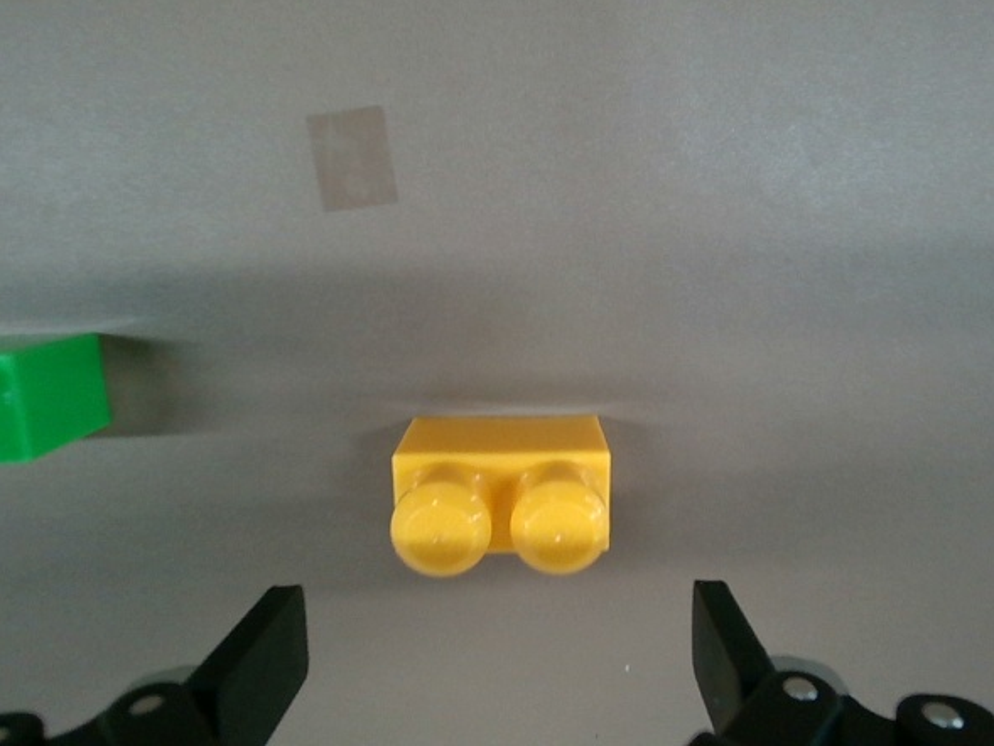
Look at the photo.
The vertical direction in the image that takes the gripper away from the block at (x=498, y=485) is down.
Given the location of the block at (x=498, y=485), the move that brings the green brick at (x=53, y=392) there in camera terms is 12.9 cm to the right, 2.7 cm down and 0.1 cm forward.
